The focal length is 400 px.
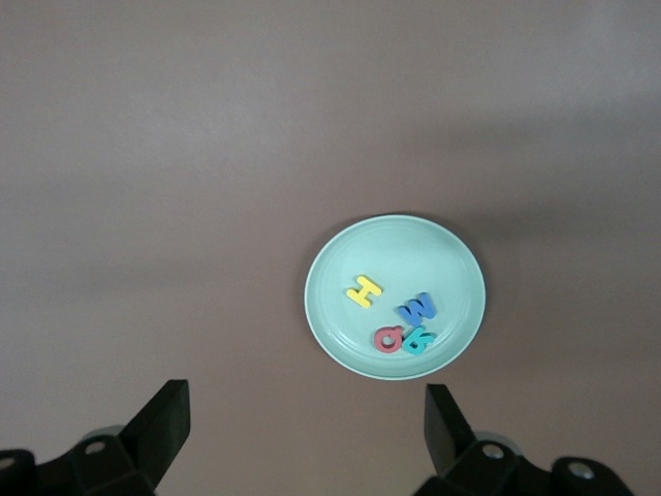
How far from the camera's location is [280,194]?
448mm

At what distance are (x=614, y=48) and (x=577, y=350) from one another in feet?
1.082

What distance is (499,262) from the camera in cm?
45.3

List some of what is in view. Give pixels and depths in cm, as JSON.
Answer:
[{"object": "blue letter", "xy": [416, 306], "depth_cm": 46.4}, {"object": "mint green plate", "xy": [404, 245], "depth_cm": 45.2}]

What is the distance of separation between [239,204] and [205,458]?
0.374m

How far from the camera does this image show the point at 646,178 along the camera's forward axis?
415 mm

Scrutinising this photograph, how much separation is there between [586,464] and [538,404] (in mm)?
474

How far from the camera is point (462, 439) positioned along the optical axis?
11.4 centimetres

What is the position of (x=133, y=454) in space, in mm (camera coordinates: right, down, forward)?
(-56, 57, 112)

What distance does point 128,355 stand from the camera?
1.722 feet

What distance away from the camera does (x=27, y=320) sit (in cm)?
52.0

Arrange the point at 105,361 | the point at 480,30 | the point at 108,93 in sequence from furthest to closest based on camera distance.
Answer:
the point at 105,361
the point at 108,93
the point at 480,30

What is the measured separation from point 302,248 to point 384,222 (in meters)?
0.100

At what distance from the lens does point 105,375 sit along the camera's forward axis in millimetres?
537

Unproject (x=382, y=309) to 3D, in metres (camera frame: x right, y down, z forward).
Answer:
(0.058, 0.068, 0.477)

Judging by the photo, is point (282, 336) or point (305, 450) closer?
point (282, 336)

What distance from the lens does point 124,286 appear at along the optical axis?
49.5 centimetres

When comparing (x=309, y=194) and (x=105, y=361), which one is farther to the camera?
(x=105, y=361)
